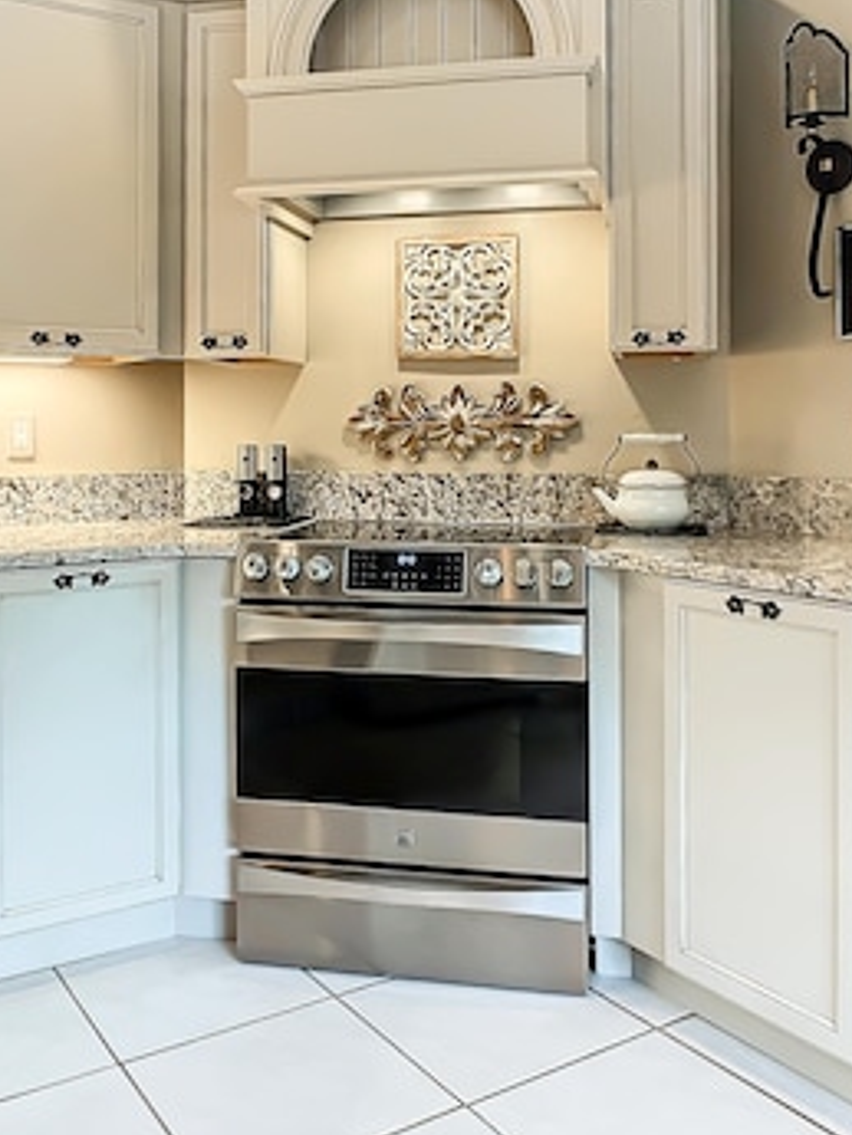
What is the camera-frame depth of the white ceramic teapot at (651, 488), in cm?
266.0
